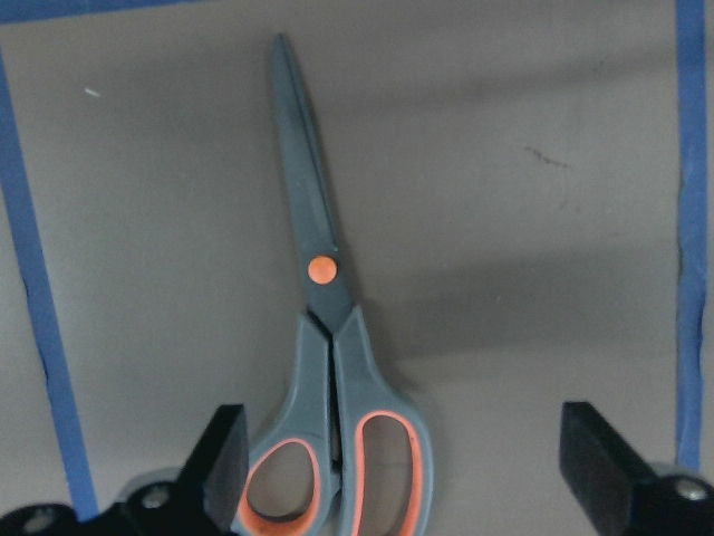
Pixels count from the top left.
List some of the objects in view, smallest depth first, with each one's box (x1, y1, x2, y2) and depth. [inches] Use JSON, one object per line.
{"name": "blue tape strip", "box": [0, 55, 97, 519], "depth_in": 7.3}
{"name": "gray orange scissors", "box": [232, 36, 433, 536], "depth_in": 7.4}
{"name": "blue tape strip", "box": [676, 0, 707, 470], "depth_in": 7.6}

